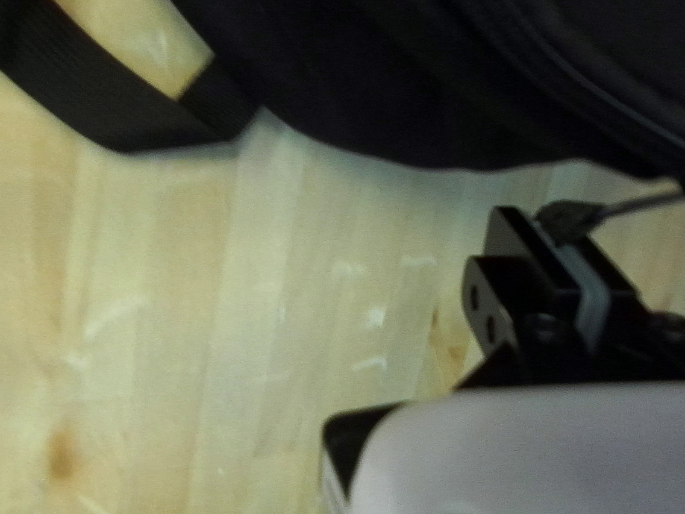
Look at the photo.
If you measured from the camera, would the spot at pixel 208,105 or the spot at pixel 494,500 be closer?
The spot at pixel 494,500
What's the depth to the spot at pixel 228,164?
223 millimeters
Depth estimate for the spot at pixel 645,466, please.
74 millimeters
